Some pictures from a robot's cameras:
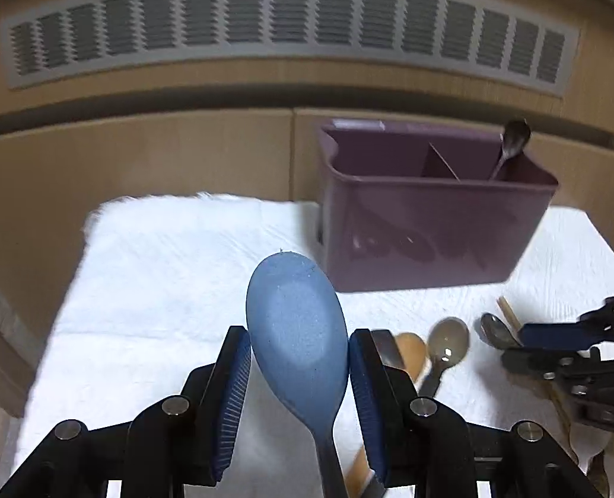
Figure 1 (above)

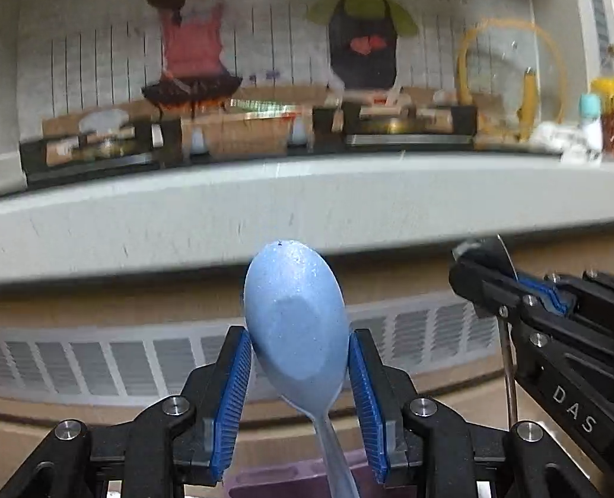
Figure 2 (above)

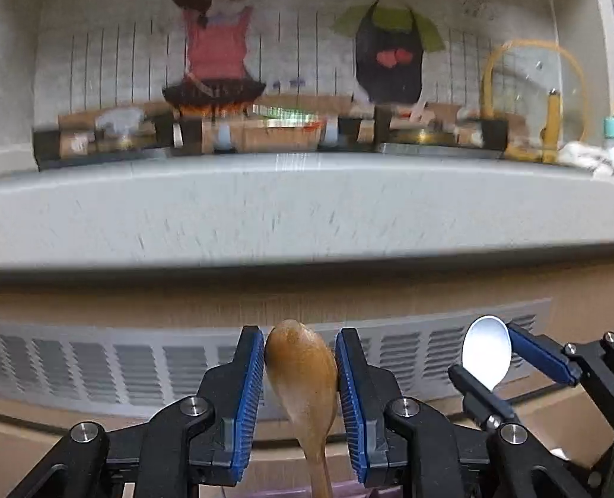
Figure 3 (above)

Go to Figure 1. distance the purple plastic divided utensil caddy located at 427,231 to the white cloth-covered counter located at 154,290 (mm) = 214
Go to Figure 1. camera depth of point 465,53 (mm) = 280
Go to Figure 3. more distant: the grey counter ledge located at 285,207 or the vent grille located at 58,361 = vent grille
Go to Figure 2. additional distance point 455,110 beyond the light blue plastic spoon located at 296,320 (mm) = 347
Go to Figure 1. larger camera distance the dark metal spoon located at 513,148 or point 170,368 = dark metal spoon located at 513,148
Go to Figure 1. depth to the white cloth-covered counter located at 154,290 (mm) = 274
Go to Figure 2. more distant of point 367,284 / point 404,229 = point 367,284
